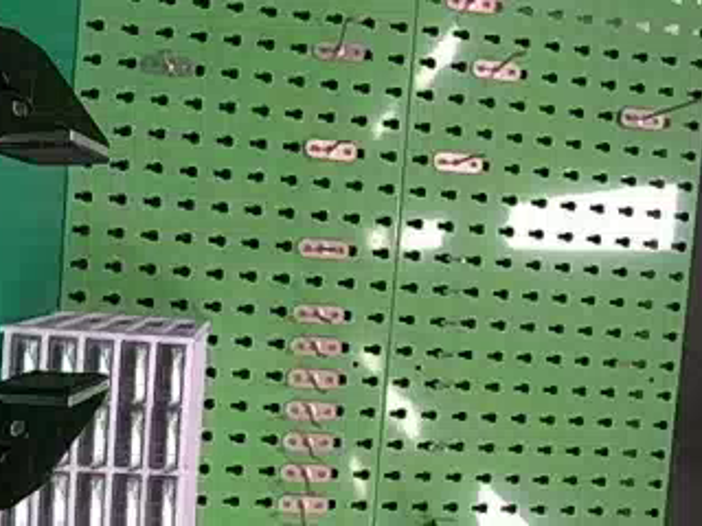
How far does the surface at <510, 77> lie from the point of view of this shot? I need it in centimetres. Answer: 76.9 centimetres
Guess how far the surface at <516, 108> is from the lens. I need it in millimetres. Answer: 795 millimetres
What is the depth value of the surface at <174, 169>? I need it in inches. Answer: 26.8 inches
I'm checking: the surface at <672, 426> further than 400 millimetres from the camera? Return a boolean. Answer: true
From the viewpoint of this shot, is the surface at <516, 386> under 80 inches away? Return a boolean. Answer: true
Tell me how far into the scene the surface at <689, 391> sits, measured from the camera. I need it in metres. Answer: 0.915 metres
